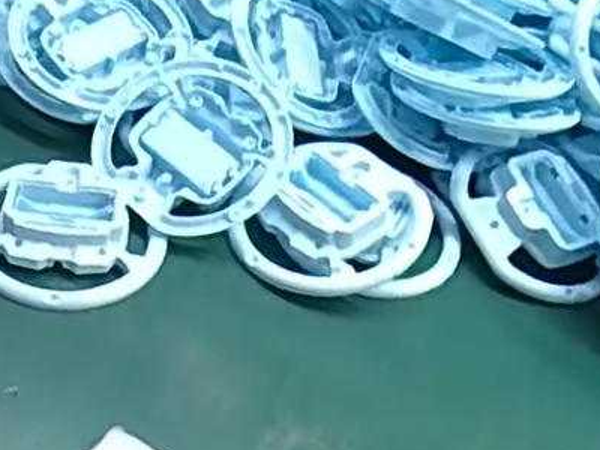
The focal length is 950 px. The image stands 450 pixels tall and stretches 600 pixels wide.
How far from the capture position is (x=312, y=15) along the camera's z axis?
595 millimetres

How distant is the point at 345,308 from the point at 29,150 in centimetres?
19.7

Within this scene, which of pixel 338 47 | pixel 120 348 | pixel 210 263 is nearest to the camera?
pixel 120 348

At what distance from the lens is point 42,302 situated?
0.441m

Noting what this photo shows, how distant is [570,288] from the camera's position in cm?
53.2

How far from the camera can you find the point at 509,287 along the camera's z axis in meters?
0.525

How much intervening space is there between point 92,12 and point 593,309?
1.097ft

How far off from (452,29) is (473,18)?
0.012 meters

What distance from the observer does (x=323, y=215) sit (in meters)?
0.494

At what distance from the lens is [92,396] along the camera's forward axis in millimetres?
408

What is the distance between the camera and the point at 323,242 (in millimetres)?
485

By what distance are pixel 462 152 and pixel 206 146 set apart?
0.495ft

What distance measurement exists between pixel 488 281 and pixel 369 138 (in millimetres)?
109

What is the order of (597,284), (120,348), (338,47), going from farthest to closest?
(338,47)
(597,284)
(120,348)

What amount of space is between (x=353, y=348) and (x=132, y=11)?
257 mm

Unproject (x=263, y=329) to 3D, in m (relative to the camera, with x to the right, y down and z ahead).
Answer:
(-0.018, 0.051, 0.462)

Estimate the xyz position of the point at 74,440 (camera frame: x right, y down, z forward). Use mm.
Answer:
(-95, 91, 392)

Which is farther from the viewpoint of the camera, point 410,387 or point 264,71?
point 264,71

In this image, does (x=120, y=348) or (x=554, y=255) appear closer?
(x=120, y=348)

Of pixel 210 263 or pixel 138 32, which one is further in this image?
pixel 138 32

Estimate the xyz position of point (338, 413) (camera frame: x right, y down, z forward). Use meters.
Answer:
(0.017, 0.086, 0.436)

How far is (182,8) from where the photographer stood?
0.584 m

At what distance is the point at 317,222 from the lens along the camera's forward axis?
48.9cm
